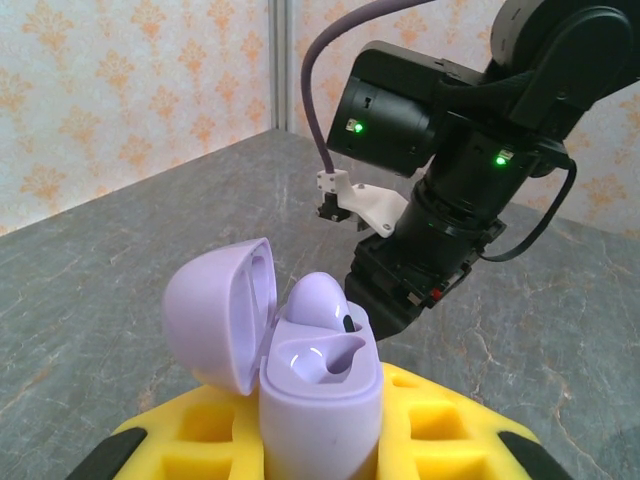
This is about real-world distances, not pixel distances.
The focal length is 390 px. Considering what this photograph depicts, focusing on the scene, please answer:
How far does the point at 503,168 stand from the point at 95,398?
349 millimetres

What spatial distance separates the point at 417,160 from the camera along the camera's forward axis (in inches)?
9.29

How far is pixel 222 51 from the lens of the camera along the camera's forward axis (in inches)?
27.87

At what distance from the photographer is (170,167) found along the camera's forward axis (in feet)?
2.32

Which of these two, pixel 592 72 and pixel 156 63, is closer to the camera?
pixel 592 72

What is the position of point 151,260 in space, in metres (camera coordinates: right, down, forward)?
(-0.196, 0.023, 0.469)

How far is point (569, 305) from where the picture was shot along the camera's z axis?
0.43 metres

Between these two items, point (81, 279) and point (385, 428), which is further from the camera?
point (81, 279)

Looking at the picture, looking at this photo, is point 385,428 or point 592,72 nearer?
point 385,428

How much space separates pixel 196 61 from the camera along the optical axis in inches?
26.47

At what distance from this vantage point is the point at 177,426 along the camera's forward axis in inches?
2.48

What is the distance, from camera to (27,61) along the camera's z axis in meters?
0.48

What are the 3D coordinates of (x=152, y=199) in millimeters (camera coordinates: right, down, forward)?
(-242, -62, 585)

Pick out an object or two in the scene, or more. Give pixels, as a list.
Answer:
- lavender case [320,385]

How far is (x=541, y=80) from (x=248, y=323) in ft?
0.61

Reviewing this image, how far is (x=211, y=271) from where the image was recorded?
6.3cm

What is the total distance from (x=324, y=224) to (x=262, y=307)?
46.5 cm

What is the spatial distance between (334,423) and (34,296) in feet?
1.53
